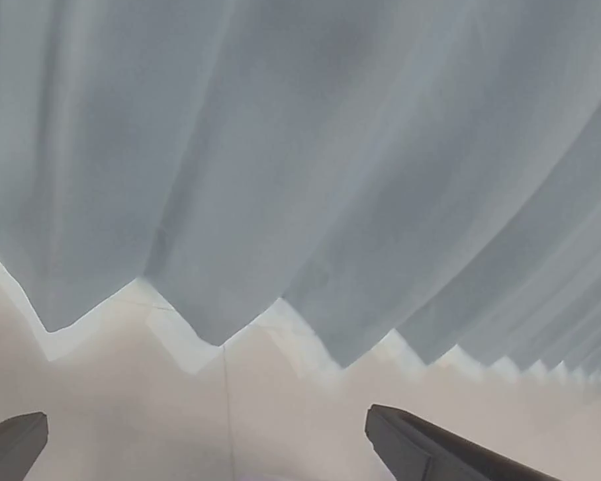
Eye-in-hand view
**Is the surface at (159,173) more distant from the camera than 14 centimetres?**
Yes

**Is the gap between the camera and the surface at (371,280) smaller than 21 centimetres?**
No

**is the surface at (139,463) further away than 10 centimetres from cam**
Yes

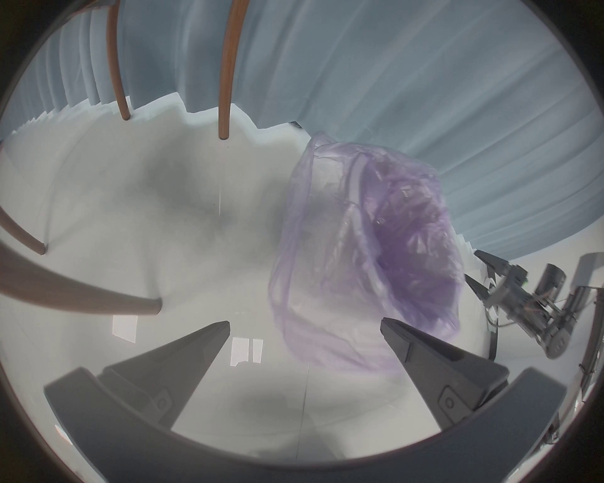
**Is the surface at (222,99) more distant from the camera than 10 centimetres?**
Yes

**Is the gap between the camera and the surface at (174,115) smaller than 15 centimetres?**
No

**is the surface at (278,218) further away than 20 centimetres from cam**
Yes

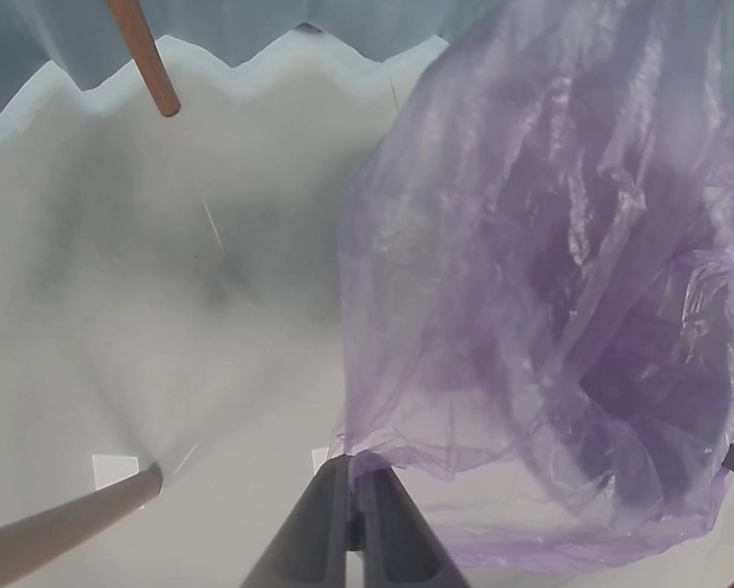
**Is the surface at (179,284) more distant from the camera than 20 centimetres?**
Yes

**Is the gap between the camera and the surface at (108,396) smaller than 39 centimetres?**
Yes

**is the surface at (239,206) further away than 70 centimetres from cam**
No

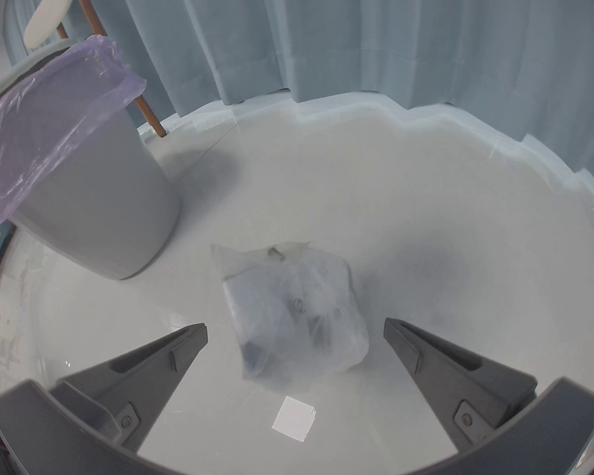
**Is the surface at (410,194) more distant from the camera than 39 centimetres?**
No

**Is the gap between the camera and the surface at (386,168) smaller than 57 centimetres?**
Yes

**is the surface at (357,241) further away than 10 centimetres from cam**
Yes

